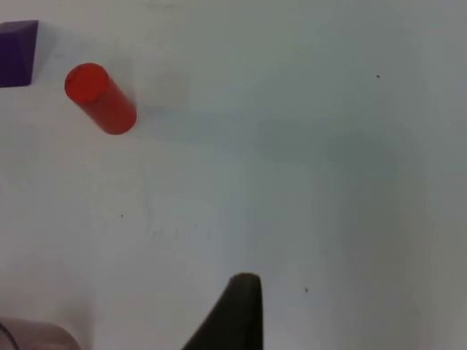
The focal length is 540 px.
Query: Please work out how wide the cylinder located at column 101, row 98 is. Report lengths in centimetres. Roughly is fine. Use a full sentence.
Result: The cylinder located at column 101, row 98 measures 3 centimetres across.
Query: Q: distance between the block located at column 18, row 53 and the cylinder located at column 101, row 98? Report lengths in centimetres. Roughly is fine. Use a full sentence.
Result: Taking depth into account, the block located at column 18, row 53 and the cylinder located at column 101, row 98 are 10 centimetres apart.
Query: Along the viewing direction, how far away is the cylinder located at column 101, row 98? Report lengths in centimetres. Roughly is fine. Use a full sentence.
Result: Looking through the camera, the cylinder located at column 101, row 98 is about 36 centimetres away.
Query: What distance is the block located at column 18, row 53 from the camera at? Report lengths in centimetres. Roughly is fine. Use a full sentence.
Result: In this image, the depth of the block located at column 18, row 53 is roughly 41 centimetres.
